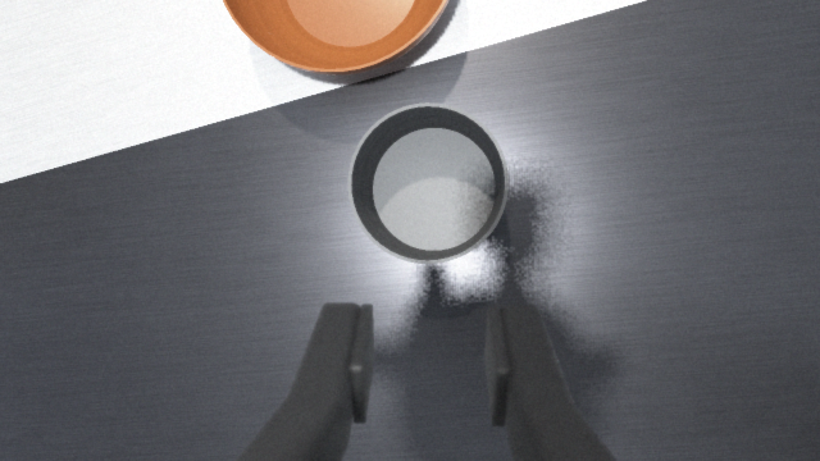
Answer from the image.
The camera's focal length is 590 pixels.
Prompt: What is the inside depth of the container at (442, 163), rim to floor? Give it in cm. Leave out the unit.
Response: 5.6

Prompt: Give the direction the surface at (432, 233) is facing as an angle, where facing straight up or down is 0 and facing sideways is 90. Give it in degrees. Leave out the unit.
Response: 0

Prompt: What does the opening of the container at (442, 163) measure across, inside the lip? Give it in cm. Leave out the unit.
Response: 8.7

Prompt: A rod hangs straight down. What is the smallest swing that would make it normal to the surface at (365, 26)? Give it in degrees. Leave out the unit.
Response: 0

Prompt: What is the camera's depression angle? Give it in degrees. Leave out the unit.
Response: 84

